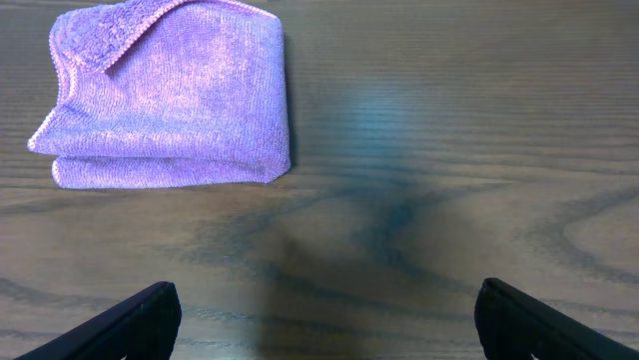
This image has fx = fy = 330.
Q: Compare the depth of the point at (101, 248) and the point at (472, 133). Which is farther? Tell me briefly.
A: The point at (472, 133), it's more distant.
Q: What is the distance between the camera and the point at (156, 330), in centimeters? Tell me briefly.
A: I'd estimate 8.3 centimetres.
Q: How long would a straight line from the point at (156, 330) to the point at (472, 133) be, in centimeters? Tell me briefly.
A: My estimate is 22.2 centimetres.
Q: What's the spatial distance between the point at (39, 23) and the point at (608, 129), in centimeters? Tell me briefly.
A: approx 46.4 centimetres
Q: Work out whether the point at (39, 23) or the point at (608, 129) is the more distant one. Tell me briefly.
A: The point at (39, 23).
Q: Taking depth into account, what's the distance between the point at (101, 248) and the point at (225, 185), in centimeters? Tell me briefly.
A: About 8.3 centimetres.
